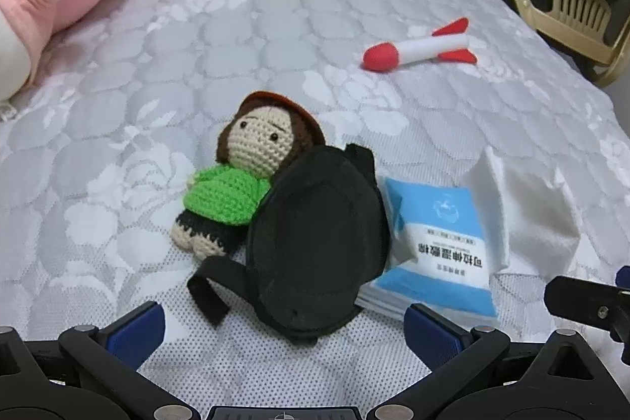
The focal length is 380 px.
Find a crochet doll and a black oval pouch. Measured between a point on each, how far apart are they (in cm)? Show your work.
Crochet doll: at (247, 165), depth ≈ 24.9 cm
Black oval pouch: at (315, 240), depth ≈ 22.9 cm
Offset in the image plane ≈ 6.5 cm
Depth offset = 24.9 − 22.9 = 2.0 cm
Straight-line distance = √(offset in the image plane² + depth offset²) = √(6.5² + 2.0²) = 6.8 cm
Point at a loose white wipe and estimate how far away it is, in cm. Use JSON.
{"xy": [529, 210], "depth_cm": 24.8}
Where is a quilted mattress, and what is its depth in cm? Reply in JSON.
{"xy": [232, 34], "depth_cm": 41.9}
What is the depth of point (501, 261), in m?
0.23
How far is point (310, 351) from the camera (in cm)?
22.2
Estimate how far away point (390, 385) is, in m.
0.21
